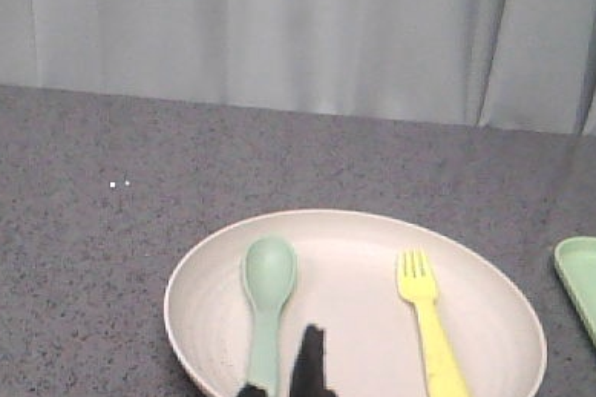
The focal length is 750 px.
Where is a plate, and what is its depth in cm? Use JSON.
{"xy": [347, 250], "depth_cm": 52.8}
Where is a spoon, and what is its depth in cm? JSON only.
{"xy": [268, 267], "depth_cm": 48.8}
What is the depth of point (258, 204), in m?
0.59
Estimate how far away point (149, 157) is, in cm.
64.2
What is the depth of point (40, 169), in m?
0.61
